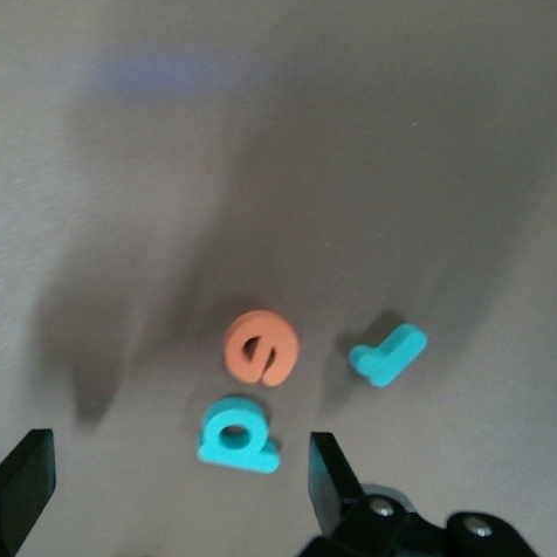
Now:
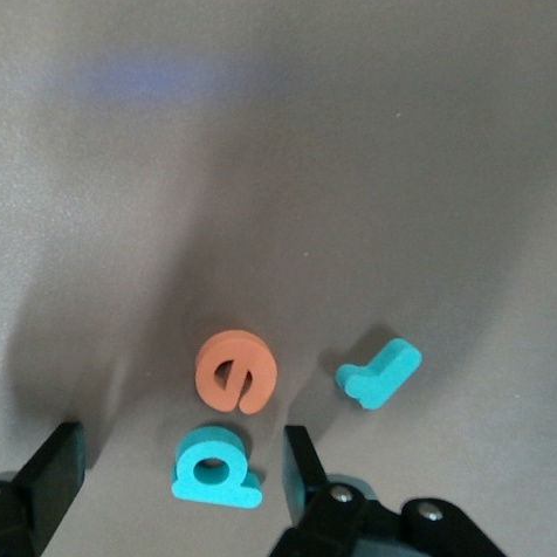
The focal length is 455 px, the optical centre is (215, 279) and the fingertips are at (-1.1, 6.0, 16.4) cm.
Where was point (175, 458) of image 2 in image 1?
[201, 425]
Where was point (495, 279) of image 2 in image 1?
[494, 274]
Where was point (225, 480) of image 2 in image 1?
[246, 446]
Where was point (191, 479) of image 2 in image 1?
[215, 444]
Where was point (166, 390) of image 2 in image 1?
[195, 362]
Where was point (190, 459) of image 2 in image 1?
[215, 426]
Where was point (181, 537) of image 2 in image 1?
[203, 498]
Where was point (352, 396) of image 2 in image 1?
[363, 374]
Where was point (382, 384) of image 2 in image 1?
[390, 364]
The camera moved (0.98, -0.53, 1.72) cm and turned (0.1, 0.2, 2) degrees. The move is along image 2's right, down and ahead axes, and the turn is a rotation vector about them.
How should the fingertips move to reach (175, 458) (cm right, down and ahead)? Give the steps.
In image 1: (201, 425)
Lens distortion: small
Corrected for the turn = (201, 425) rotated by (-0.1, -0.2, -2) degrees = (205, 426)
Disparity in y = 426 - 458 = -32 px
Pixels from centre = 426 - 279 = 147 px
Depth = (focal length * move down - pixels from centre * move ahead) / disparity = (455 * (-0.53) - 147 * 1.72) / (-32) = (-241.15 - 252.84) / (-32) = -493.99 / (-32) = 15.4 cm
Right of the camera = (x - centre x) * depth / focal length = (175 - 215) * 15.4 / 455 = -1.4 cm
Down from the camera = (y - centre y) * depth / focal length = (458 - 279) * 15.4 / 455 = 6.1 cm
Offset = (right, down, depth) - fingertips = (-1.4, 6.1, 15.4) - (-1.1, 6.0, 16.4) = (-0.3, 0.1, -1.0) cm
Would closing now pinch that exact spot? yes
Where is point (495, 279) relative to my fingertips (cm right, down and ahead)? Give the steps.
In image 1: (494, 274)
Lens distortion: small
Corrected for the turn = (494, 274) rotated by (-0.1, -0.2, -2) degrees = (491, 265)
Disparity in y = 265 - 279 = -14 px
Pixels from centre = 265 - 279 = -14 px
Depth = (focal length * move down - pixels from centre * move ahead) / disparity = (455 * (-0.53) - (-14) * 1.72) / (-14) = (-241.15 - (-24.08)) / (-14) = -217.07 / (-14) = 15.5 cm
Right of the camera = (x - centre x) * depth / focal length = (495 - 215) * 15.5 / 455 = 9.5 cm
Down from the camera = (y - centre y) * depth / focal length = (279 - 279) * 15.5 / 455 = 0.0 cm
Offset = (right, down, depth) - fingertips = (9.5, 0.0, 15.5) - (-1.1, 6.0, 16.4) = (10.6, -6.0, -0.9) cm
Would closing now pinch that exact spot? no
